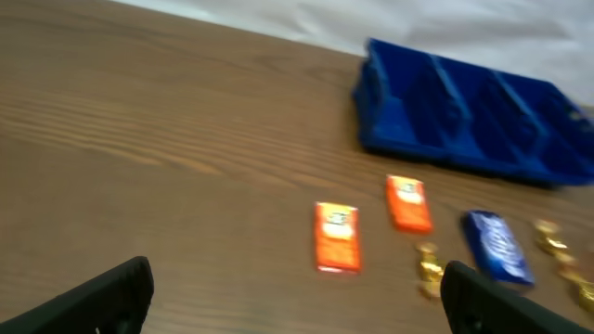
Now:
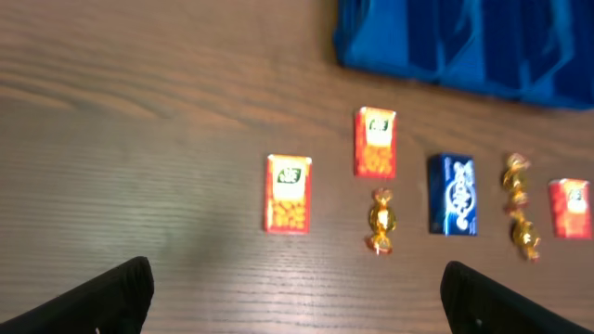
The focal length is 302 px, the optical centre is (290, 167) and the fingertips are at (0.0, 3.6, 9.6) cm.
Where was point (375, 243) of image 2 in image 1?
[428, 291]
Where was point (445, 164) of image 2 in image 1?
[475, 217]
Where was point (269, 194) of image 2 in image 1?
[320, 235]
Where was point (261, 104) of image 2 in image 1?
[308, 173]
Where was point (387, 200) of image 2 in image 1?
[431, 250]
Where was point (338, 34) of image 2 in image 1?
[361, 131]
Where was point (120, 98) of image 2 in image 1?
[202, 163]
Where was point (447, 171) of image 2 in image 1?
[478, 223]
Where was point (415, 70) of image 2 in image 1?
[425, 147]
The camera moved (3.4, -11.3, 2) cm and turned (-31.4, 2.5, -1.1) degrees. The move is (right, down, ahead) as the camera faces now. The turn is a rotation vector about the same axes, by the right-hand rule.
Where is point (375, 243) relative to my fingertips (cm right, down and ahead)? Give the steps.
Same point in image 1: (428, 291)
Lens distortion: small
With the camera's turn undone = (428, 291) rotated by (31.4, -2.5, 1.1) degrees = (403, 120)
Disparity in y = 120 − 243 = -123 px
Pixels from centre = 120 − 167 = -47 px
Depth = (focal length × move down − pixels from centre × move ahead) / disparity = (302 × (-11.3) − (-47) × 2) / (-123) = (-3412.6 − (-94)) / (-123) = -3318.6 / (-123) = 27.0 cm
Right of the camera = (x − centre x) × depth / focal length = (375 − 290) × 27.0 / 302 = 7.6 cm
Down from the camera = (y − centre y) × depth / focal length = (243 − 167) × 27.0 / 302 = 6.8 cm
From the fingertips = (right, down, depth) − fingertips = (7.6, 6.8, 27.0) − (0.0, 3.6, 9.6) = (7.6, 3.2, 17.4) cm
Between the fingers? no
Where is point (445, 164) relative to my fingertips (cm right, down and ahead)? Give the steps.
Same point in image 1: (475, 217)
Lens distortion: small
With the camera's turn undone = (475, 217) rotated by (31.4, -2.5, 1.1) degrees = (468, 50)
Disparity in y = 50 − 164 = -114 px
Pixels from centre = 50 − 167 = -117 px
Depth = (focal length × move down − pixels from centre × move ahead) / disparity = (302 × (-11.3) − (-117) × 2) / (-114) = (-3412.6 − (-234)) / (-114) = -3178.6 / (-114) = 27.9 cm
Right of the camera = (x − centre x) × depth / focal length = (445 − 290) × 27.9 / 302 = 14.3 cm
Down from the camera = (y − centre y) × depth / focal length = (164 − 167) × 27.9 / 302 = -0.3 cm
From the fingertips = (right, down, depth) − fingertips = (14.3, -0.3, 27.9) − (0.0, 3.6, 9.6) = (14.3, -3.9, 18.3) cm
Between the fingers? no
